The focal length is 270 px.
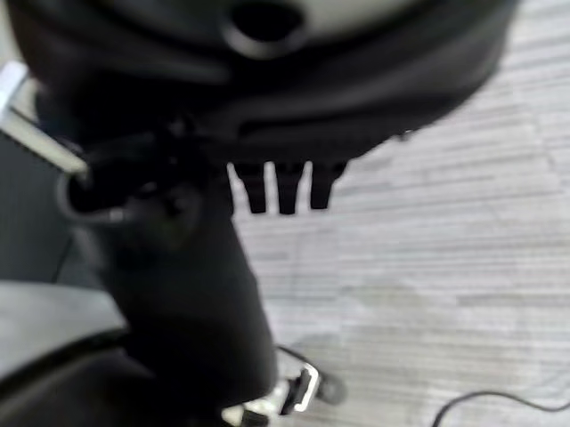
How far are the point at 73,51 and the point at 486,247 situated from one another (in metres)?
0.74

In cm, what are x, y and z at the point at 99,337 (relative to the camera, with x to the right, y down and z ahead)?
(-6.6, 4.2, 9.8)

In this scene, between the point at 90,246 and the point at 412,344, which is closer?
the point at 90,246

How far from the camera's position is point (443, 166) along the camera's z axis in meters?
0.71

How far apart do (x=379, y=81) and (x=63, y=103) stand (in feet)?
0.18

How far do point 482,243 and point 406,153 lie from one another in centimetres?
31.0

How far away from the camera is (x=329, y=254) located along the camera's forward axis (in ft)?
2.42

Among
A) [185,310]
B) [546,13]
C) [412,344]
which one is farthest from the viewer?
[546,13]

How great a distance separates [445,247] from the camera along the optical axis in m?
0.63

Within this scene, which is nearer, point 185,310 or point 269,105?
point 269,105

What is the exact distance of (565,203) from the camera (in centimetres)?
56.9

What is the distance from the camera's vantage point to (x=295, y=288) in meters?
0.73

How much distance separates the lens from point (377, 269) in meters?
0.67

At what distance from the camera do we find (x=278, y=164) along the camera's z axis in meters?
0.09

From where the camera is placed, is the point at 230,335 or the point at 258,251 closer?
the point at 230,335

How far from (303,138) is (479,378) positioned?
661 millimetres

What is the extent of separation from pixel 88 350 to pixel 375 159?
821mm

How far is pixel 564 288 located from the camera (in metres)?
0.51

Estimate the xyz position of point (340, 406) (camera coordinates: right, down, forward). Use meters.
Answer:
(0.124, 0.396, 0.582)

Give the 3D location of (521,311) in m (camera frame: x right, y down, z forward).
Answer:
(0.466, 0.176, 0.525)

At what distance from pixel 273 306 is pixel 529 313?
551 millimetres

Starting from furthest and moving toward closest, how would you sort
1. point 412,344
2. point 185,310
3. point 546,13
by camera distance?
point 546,13 > point 412,344 > point 185,310

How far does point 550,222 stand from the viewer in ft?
1.85
